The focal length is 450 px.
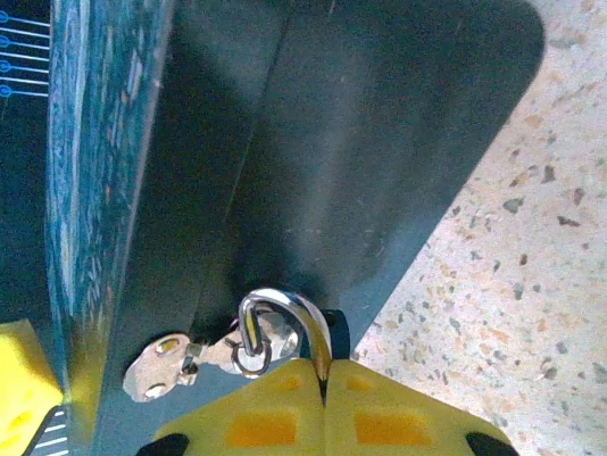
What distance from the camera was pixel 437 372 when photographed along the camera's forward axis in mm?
113

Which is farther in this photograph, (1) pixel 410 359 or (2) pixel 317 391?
(1) pixel 410 359

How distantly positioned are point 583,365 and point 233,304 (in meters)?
0.070

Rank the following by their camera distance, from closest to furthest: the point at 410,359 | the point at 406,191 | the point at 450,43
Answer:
the point at 450,43, the point at 406,191, the point at 410,359

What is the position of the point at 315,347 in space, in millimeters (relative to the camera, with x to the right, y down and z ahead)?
(2, 23, 88)

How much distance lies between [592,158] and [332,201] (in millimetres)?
49

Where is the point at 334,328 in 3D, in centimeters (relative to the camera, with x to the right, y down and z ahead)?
(0.7, 2.3, 10.5)

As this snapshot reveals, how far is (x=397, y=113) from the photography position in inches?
3.06

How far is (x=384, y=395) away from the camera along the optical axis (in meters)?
0.076

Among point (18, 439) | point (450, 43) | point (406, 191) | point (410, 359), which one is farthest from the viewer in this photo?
point (18, 439)

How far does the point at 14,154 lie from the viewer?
65.4cm

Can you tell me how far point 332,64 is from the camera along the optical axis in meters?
0.066

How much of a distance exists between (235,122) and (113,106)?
0.082 ft

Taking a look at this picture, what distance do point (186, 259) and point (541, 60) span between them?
79 mm

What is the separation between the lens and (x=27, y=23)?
26.58 inches

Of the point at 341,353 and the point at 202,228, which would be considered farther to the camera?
the point at 341,353

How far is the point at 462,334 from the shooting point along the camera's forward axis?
0.349 ft

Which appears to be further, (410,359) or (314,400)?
(410,359)

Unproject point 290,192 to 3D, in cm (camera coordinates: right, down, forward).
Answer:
(-0.2, -0.6, 8.0)

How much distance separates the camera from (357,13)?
0.062m

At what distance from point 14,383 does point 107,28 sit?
0.376 ft

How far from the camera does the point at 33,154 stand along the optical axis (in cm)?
66.8
